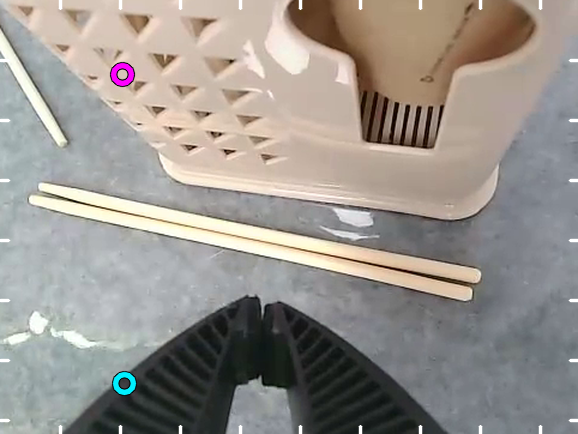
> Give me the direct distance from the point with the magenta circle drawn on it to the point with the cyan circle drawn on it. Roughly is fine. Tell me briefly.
Straight line: 9 cm.
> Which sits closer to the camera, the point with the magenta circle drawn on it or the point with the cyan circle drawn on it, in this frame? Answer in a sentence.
The nearer one is the point with the cyan circle drawn on it.
